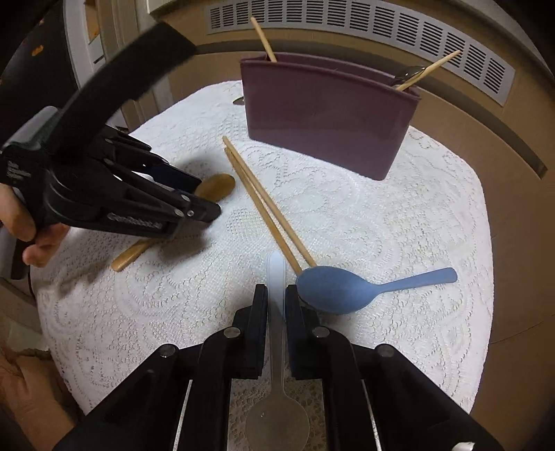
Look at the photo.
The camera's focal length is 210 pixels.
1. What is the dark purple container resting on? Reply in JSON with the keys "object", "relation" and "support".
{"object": "dark purple container", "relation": "on", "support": "white table"}
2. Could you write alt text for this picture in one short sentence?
Black grippers reach over a white table with assorted utensils.
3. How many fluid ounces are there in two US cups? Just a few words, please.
16 fluid ounces
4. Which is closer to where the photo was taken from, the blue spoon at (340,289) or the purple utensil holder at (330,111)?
The blue spoon.
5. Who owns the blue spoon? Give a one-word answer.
Unknown
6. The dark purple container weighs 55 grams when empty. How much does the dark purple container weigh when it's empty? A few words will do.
55 grams
